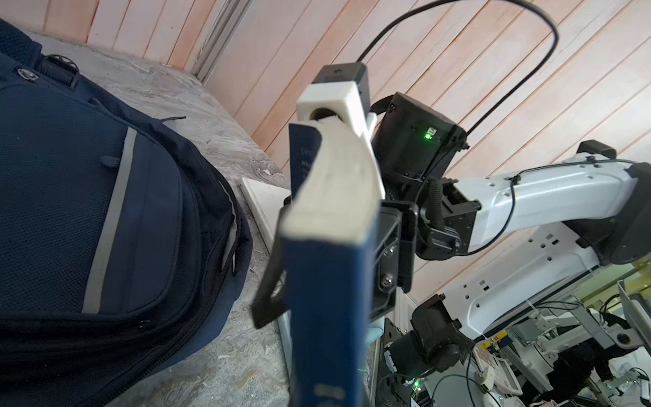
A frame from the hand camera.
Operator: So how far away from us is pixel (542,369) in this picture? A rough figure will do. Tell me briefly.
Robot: About 1022 mm from the camera.
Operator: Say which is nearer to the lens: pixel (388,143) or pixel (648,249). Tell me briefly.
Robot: Pixel (388,143).
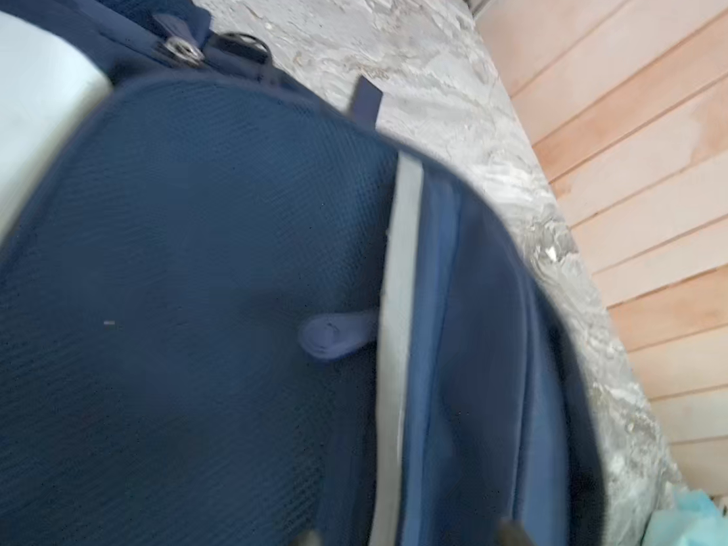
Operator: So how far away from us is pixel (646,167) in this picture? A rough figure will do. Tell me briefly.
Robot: About 530 mm from the camera.
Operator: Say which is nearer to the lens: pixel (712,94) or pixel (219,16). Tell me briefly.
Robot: Pixel (219,16).
